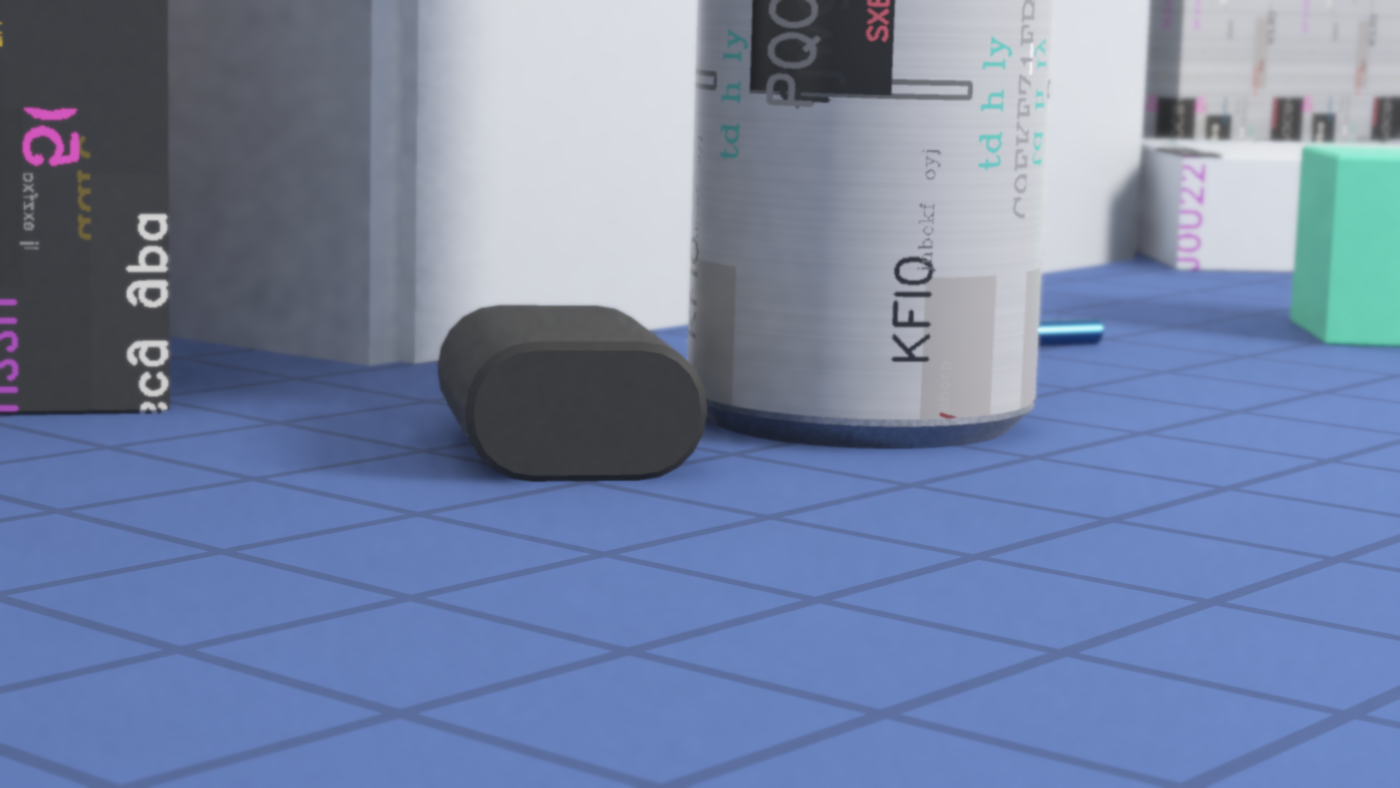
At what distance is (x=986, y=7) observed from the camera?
351 millimetres

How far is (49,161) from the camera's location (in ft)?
1.19

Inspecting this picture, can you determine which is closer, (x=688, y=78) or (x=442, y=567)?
(x=442, y=567)

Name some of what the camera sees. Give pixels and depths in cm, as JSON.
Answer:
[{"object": "charger", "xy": [570, 393], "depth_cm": 32.7}]

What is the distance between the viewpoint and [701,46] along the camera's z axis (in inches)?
14.47

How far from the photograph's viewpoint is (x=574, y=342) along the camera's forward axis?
327 mm

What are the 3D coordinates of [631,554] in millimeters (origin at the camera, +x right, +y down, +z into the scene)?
(-8, 18, 288)

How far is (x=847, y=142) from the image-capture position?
35.1 cm

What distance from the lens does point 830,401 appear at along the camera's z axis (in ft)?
1.17

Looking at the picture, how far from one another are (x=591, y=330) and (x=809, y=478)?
36 millimetres

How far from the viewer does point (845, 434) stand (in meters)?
0.36

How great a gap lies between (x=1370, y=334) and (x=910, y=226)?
0.17 m

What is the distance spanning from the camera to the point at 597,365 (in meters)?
0.33

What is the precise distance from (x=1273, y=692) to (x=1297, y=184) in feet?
1.33

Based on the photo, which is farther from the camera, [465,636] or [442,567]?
[442,567]

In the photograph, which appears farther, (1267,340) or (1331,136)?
(1331,136)

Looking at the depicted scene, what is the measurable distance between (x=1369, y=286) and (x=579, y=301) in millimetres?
154

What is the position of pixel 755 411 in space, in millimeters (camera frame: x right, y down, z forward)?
(8, 3, 362)
